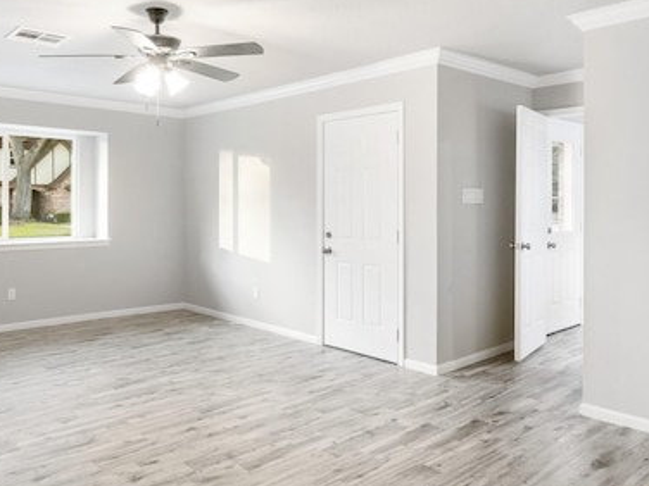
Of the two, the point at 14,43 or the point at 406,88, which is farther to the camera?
the point at 406,88

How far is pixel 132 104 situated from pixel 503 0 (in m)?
4.31

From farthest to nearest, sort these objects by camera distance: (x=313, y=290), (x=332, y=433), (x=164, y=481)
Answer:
(x=313, y=290) > (x=332, y=433) > (x=164, y=481)

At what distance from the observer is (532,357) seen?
209 inches

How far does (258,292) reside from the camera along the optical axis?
20.5 ft

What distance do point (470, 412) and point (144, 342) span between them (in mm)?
3006

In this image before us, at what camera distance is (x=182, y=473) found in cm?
294

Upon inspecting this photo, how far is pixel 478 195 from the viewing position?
16.8 ft

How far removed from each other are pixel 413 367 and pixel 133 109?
4.13 metres

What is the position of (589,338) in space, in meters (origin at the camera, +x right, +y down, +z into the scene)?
(1.60, 0.58, 3.96)

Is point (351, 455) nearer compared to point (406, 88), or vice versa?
point (351, 455)

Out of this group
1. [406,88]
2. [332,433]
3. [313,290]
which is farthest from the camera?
[313,290]

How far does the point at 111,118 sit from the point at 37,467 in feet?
14.5

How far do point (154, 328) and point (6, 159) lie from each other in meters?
2.35

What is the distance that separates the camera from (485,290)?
5.27 m

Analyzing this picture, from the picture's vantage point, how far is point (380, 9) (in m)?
3.58

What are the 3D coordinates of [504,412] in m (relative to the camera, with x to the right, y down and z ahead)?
(1.11, 1.06, 3.99)

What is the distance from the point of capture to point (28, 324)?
19.2ft

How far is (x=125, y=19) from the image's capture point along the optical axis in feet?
11.7

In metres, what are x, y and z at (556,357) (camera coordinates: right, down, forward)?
(1.91, 0.95, 5.35)

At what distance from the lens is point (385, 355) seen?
5101 millimetres

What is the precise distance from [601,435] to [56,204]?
5580mm

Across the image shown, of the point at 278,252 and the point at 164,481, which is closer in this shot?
the point at 164,481
